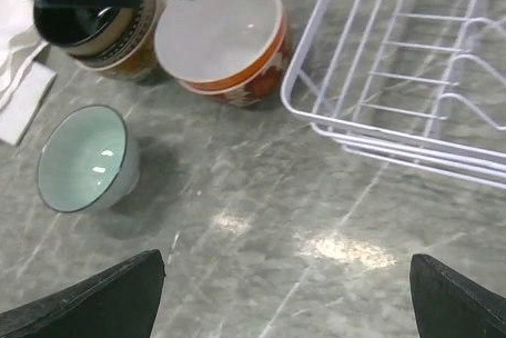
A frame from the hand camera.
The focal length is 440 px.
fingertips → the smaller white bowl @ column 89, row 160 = 0.391 m.
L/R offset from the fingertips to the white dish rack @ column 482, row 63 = 0.156 m to the right.
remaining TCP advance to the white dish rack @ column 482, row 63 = 0.245 m.
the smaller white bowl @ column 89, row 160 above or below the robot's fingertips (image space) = Above.
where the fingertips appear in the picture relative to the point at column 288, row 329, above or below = Above.
